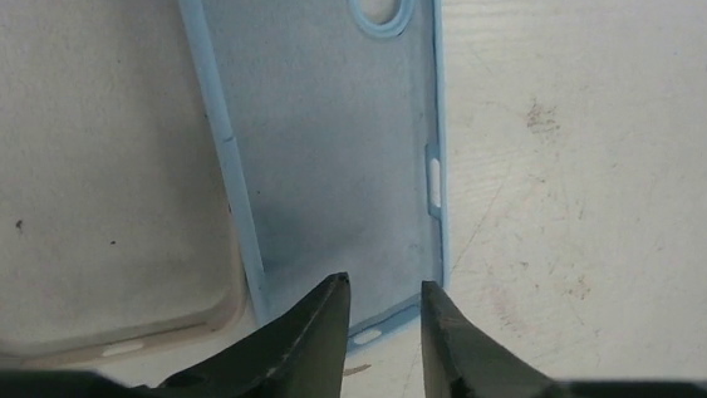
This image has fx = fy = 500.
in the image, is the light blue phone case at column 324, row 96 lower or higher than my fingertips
higher
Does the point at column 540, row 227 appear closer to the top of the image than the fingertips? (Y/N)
Y
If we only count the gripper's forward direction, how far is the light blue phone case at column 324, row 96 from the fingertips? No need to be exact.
5 centimetres
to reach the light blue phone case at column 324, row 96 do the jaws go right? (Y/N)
N
